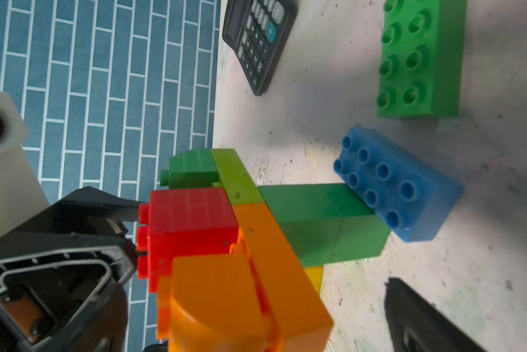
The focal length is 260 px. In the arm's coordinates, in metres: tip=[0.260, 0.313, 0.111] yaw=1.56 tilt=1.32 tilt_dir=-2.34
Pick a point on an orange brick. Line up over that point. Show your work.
Orange brick: at (235, 304)
Spot straight below the gripper: (254, 291)
Offset right in the picture ≈ 0.010 m (measured in the arm's xy plane; from this camera angle, the point appears left of the landing spot)
Offset up in the picture ≈ -0.001 m
Picture right, in the arm's axes = (cos(yaw), sin(yaw)) = (cos(1.56), sin(1.56)) = (0.011, 1.000)
Picture up, in the arm's axes = (-sin(yaw), cos(yaw)) = (-1.000, 0.011)
Move = offset right × picture right + offset up × picture up = 0.010 × (0.011, 1.000) + (-0.001) × (-1.000, 0.011) = (0.001, 0.010) m
Target = tip + move = (0.260, 0.313) + (0.001, 0.010) = (0.261, 0.323) m
Distance to move = √(0.001² + 0.010²) = 0.010 m
Lined up before the move (within 0.02 m)? 0.010 < 0.02, so yes
